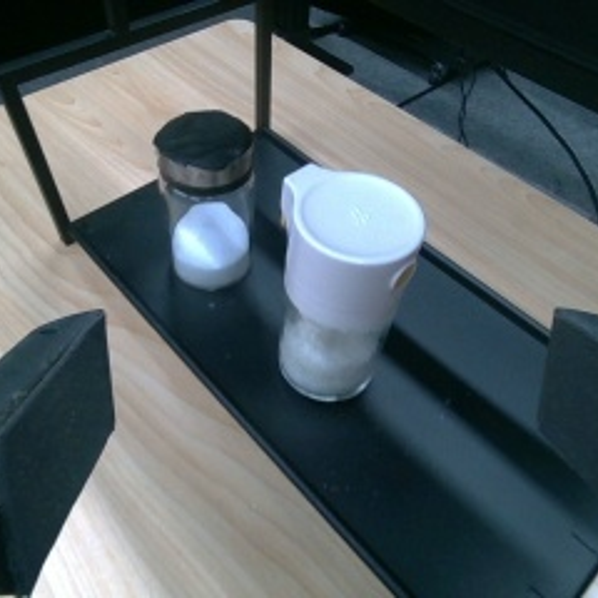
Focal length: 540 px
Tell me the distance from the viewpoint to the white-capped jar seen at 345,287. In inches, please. Roughly 9.3in from the viewpoint.
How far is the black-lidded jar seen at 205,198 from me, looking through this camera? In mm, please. 311mm, roughly.
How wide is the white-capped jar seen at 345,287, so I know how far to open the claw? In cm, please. Looks like 5.5cm.
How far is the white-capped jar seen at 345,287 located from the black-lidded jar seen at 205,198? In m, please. Roughly 0.115m in a straight line.
